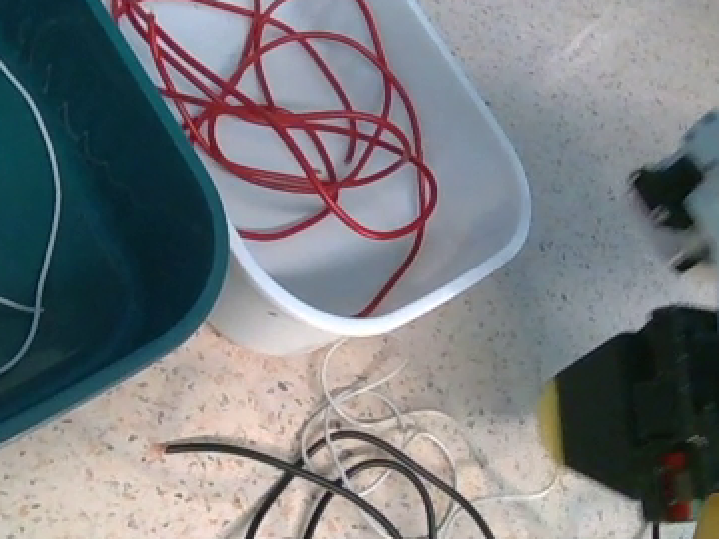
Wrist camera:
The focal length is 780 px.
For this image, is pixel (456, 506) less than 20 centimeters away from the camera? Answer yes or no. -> No.
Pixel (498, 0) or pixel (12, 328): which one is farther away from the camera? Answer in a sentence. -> The farther one is pixel (498, 0).
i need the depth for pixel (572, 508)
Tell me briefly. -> Looks like 37.7 centimeters.
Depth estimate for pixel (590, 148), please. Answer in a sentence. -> The depth is 51.8 centimeters.
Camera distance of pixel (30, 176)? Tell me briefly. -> About 29.2 centimeters from the camera.
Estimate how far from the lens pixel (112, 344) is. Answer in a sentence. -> Its depth is about 28.0 centimeters.
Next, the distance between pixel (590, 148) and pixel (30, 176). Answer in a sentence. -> My estimate is 36.0 centimeters.
